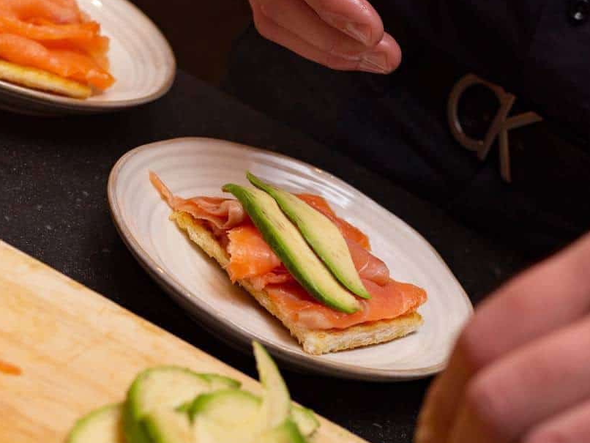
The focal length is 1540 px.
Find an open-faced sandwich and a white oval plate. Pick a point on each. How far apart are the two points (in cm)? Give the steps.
Open-faced sandwich: pixel (300, 263), depth ~ 70.5 cm
White oval plate: pixel (233, 301), depth ~ 70.8 cm
Offset across the image ~ 3.5 cm
Depth offset = 70.8 - 70.5 = 0.3 cm
Total distance = sqrt(offset across the image**2 + depth offset**2) = sqrt(3.5**2 + 0.3**2) = 3.5 cm
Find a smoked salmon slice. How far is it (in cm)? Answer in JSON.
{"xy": [280, 279], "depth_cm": 70.7}
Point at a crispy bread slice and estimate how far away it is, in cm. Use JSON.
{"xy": [301, 332], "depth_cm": 69.5}
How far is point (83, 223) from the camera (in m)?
0.72
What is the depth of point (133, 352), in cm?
61.2
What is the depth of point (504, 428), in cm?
49.2
